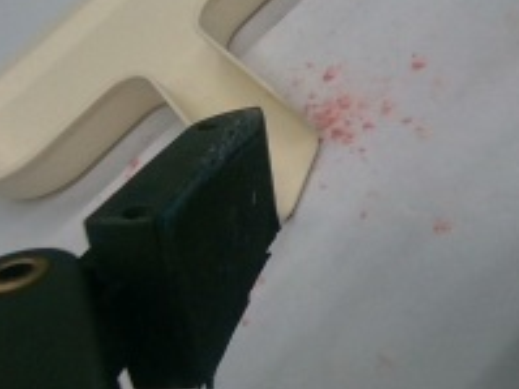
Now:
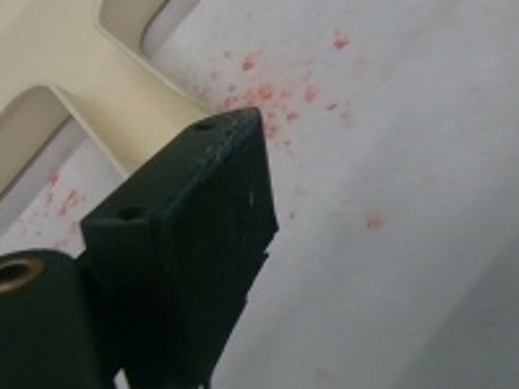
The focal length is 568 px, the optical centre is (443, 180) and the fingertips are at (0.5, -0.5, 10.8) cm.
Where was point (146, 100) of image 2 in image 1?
[232, 99]
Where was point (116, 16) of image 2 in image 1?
[212, 21]
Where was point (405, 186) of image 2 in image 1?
[472, 197]
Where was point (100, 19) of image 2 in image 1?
[199, 21]
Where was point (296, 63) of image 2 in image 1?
[374, 79]
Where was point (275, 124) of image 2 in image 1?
[351, 131]
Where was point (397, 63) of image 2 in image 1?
[470, 88]
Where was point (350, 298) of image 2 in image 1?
[415, 294]
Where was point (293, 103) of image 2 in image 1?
[369, 114]
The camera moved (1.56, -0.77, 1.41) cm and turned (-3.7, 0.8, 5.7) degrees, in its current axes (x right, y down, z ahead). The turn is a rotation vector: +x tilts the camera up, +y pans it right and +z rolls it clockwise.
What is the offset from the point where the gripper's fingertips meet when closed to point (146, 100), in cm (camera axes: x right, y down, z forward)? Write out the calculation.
In image 1: (232, 99)
Lens distortion: small
Without the rotation = (232, 99) rotated by (3.7, -0.8, -5.7) degrees = (212, 83)
Disparity in x = 212 − 146 = 66 px
Pixels from centre = 212 − 443 = -231 px
Depth = (focal length × move right − pixels from centre × move ahead) ÷ disparity = (568 × 1.56 − (-231) × 1.41) ÷ 66 = (886.08 − (-325.71)) ÷ 66 = 1211.79 ÷ 66 = 18.4 cm
Right of the camera = (x − centre x) × depth ÷ focal length = (146 − 443) × 18.4 ÷ 568 = -9.6 cm
Down from the camera = (y − centre y) × depth ÷ focal length = (100 − 180) × 18.4 ÷ 568 = -2.6 cm
From the fingertips = (right, down, depth) − fingertips = (-9.6, -2.6, 18.4) − (0.5, -0.5, 10.8) = (-10.1, -2.1, 7.6) cm
Would the fingertips close on that exact spot? no
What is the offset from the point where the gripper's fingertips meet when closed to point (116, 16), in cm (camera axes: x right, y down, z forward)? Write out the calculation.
In image 1: (212, 21)
Lens distortion: small
Without the rotation = (212, 21) rotated by (3.7, -0.8, -5.7) degrees = (181, 5)
Disparity in x = 181 − 116 = 65 px
Pixels from centre = 181 − 443 = -262 px
Depth = (focal length × move right − pixels from centre × move ahead) ÷ disparity = (568 × 1.56 − (-262) × 1.41) ÷ 65 = (886.08 − (-369.42)) ÷ 65 = 1255.5 ÷ 65 = 19.3 cm
Right of the camera ≈ -11.2 cm
Down from the camera ≈ -5.7 cm
From the fingertips = (right, down, depth) − fingertips = (-11.2, -5.7, 19.3) − (0.5, -0.5, 10.8) = (-11.7, -5.2, 8.5) cm
Would the fingertips close on that exact spot? no
